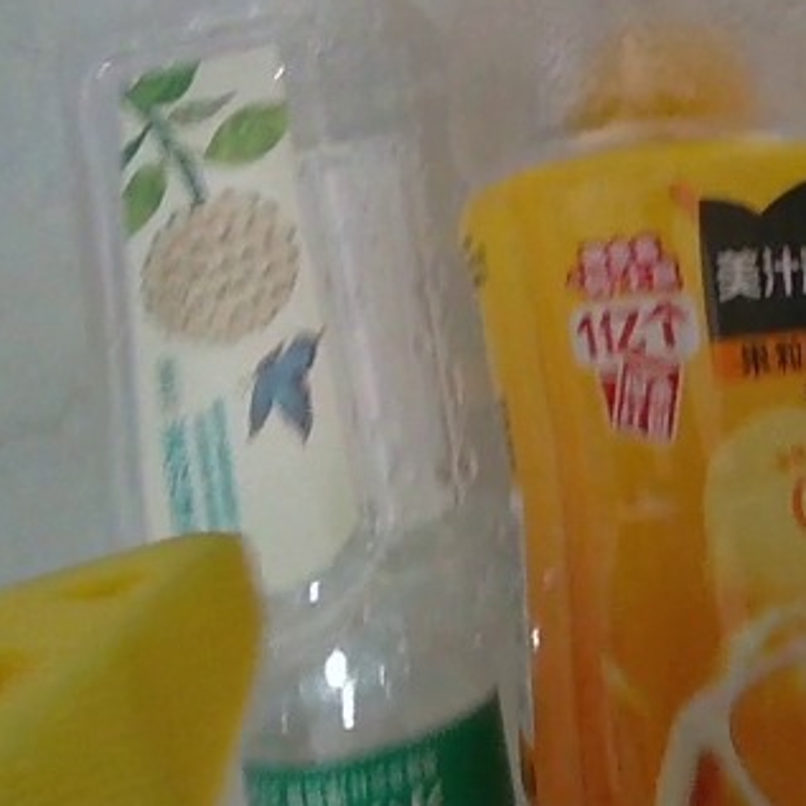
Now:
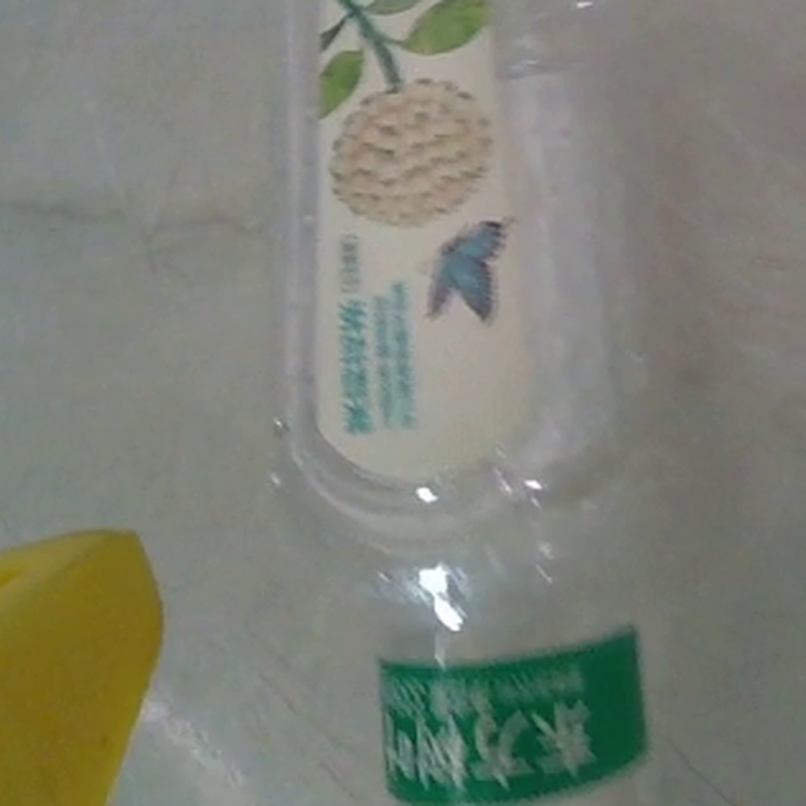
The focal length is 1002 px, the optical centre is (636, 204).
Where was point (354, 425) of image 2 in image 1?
hidden
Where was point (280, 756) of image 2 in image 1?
out of view
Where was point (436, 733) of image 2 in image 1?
out of view
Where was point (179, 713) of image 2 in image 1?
out of view
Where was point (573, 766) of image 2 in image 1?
out of view
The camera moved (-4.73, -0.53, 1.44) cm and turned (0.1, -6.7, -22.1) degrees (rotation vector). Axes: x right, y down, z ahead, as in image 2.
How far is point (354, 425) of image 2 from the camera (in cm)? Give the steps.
Match in image 1: hidden, so can't triangulate
Depth ≈ 13.7 cm
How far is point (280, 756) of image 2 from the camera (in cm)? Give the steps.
Match in image 1: out of view, so can't triangulate
Depth ≈ 18.8 cm
